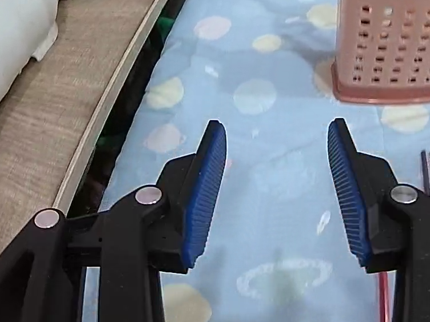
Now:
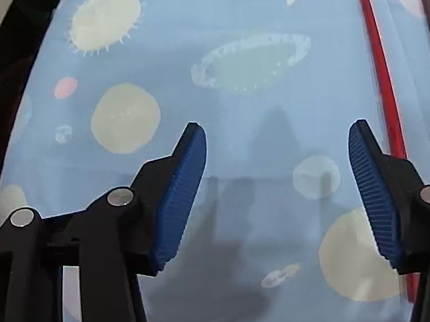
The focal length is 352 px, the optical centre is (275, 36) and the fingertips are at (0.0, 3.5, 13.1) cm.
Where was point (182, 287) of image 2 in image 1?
out of view
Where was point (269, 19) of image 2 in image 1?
[301, 243]
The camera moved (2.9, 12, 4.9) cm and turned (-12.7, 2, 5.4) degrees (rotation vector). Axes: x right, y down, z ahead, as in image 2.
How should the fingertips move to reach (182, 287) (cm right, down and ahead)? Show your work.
Same point in image 1: out of view, so can't triangulate
Estimated depth ≈ 13.9 cm
Right of the camera ≈ -4.7 cm
Down from the camera ≈ 12.6 cm
From the fingertips = (right, down, depth) - fingertips = (-4.7, 12.6, 13.9) - (0.0, 3.5, 13.1) = (-4.7, 9.1, 0.8) cm
Between the fingers? no
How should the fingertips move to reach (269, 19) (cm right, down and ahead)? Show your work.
Same point in image 1: (301, 243)
Lens distortion: too large to triangulate
Estimated depth ≈ 23.3 cm
Right of the camera = (x - centre x) * depth / focal length = (269 - 275) * 23.3 / 352 = -0.4 cm
Down from the camera = (y - centre y) * depth / focal length = (19 - 36) * 23.3 / 352 = -1.1 cm
From the fingertips = (right, down, depth) - fingertips = (-0.4, -1.1, 23.3) - (0.0, 3.5, 13.1) = (-0.4, -4.6, 10.2) cm
Between the fingers? no
